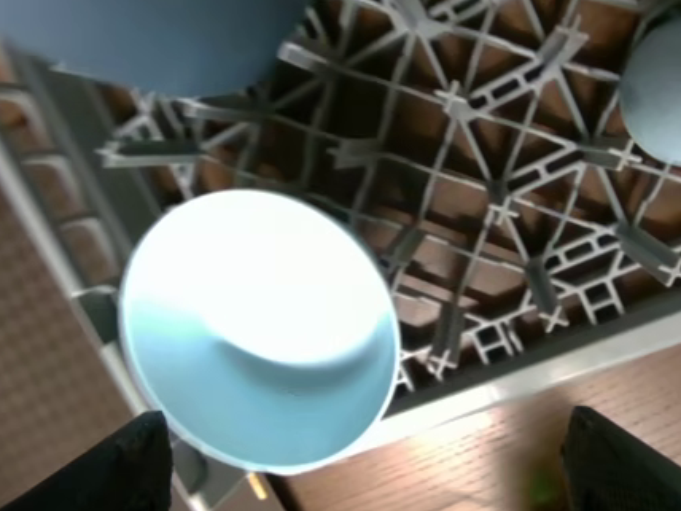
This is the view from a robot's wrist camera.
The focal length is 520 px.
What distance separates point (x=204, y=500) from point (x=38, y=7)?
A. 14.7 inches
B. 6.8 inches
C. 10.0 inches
C.
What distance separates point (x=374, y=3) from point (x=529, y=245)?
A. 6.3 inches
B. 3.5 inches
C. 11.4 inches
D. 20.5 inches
A.
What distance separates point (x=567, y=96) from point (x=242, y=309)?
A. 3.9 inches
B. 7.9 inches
B.
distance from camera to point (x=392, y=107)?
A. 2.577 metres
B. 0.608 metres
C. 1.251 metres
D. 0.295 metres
D.
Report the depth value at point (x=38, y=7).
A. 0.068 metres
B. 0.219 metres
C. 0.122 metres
C.
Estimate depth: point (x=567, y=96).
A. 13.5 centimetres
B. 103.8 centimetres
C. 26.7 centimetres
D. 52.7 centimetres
C.
